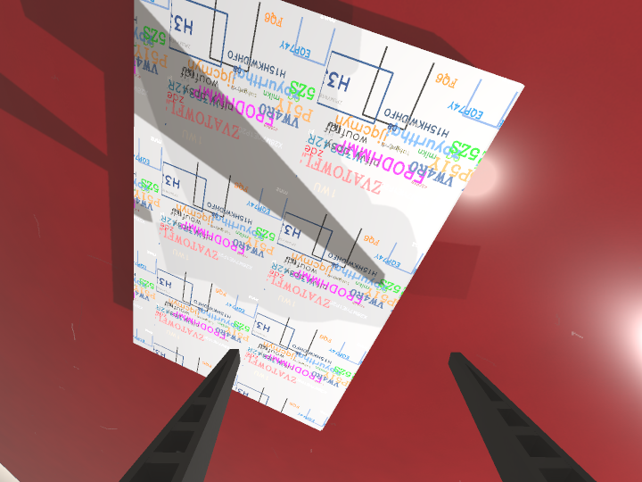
> I'd like to know which is nearer the camera: the point at (578, 365) or the book at (290, 186).
The book at (290, 186).
> I'd like to know which is nearer the camera: the point at (292, 112) or the point at (0, 239).
The point at (292, 112).
> I'd like to know which is nearer the camera: the point at (393, 401) or the point at (629, 253).
The point at (629, 253).
> I'd like to know which is nearer the camera: the point at (569, 88) or the point at (504, 218).
The point at (569, 88).
> distance from the point at (578, 365) to the book at (290, 186)? No need to be exact. Write numbers in words.
Seventeen centimetres.
> Between the point at (629, 253) and the point at (0, 239), what's the distance? No need to be exact. Write numbers in words.
Thirty-eight centimetres.
